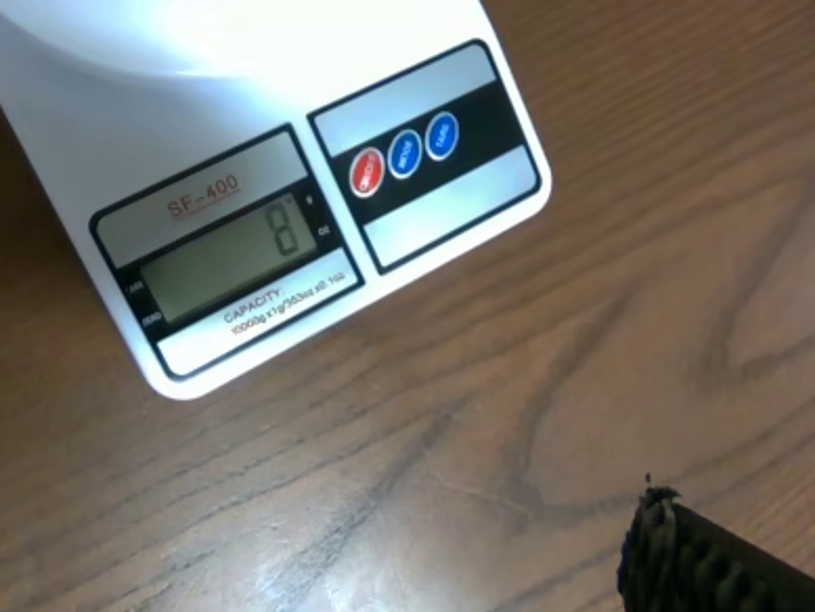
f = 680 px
What does the arm have to do, in the gripper's frame, to bring its fingertips to the scale at (256, 91)?
[A] left by 17 mm; down by 38 mm; forward by 141 mm [B] left by 17 mm; up by 38 mm; forward by 141 mm
-> [B] left by 17 mm; up by 38 mm; forward by 141 mm
Figure out the distance from the fingertips to the display at (218, 265).
[A] 213 mm [B] 121 mm [C] 39 mm [D] 69 mm
-> [B] 121 mm
